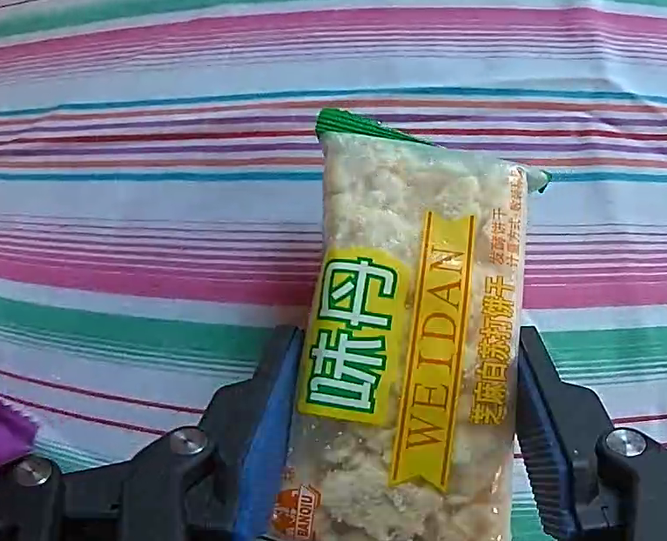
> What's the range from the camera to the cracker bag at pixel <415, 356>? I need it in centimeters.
Looks like 10.5 cm.
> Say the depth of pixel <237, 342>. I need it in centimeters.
Maybe 14.7 cm.
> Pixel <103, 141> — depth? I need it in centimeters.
17.7 cm or so.
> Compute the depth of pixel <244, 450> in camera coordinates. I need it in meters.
0.084 m, roughly.
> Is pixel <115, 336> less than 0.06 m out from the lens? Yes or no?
No
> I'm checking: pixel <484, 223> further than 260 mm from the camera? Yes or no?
No
